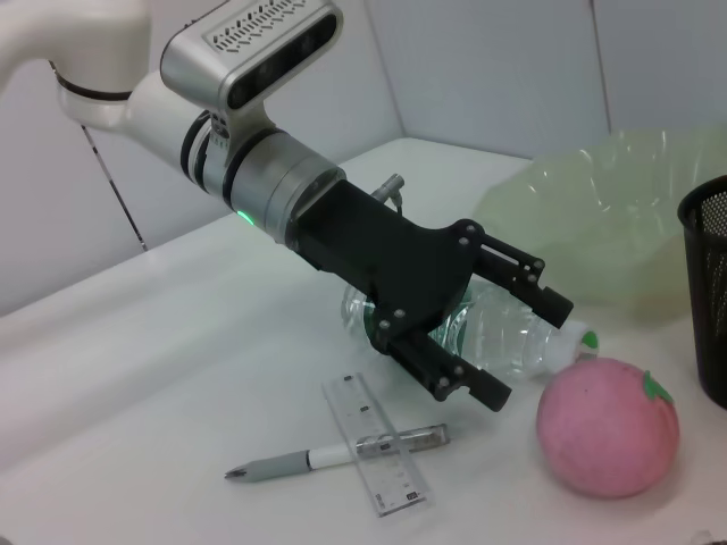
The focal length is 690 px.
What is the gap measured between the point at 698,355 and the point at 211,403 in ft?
1.08

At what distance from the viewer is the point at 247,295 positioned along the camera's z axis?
26.16 inches

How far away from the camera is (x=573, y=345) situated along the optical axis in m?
0.39

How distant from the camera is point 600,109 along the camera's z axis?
635 mm

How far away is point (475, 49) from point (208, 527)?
57.0 centimetres

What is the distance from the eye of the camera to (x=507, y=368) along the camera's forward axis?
426 mm

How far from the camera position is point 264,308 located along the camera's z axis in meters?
0.63

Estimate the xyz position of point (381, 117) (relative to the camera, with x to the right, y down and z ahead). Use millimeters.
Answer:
(14, -222, 973)

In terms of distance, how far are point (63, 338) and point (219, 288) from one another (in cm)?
16.5

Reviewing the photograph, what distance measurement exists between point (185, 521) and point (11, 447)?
0.21 m

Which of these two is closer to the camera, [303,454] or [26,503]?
[303,454]

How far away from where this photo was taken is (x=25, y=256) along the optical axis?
2.685ft

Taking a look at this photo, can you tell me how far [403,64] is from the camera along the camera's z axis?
2.968 feet

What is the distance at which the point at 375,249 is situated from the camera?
1.196 feet

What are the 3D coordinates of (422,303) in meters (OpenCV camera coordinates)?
(0.025, 0.015, 0.344)

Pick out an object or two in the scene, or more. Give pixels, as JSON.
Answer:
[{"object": "fallen clear bottle", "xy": [501, 334]}]

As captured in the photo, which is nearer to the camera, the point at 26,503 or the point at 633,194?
the point at 26,503

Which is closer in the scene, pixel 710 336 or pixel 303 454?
pixel 710 336
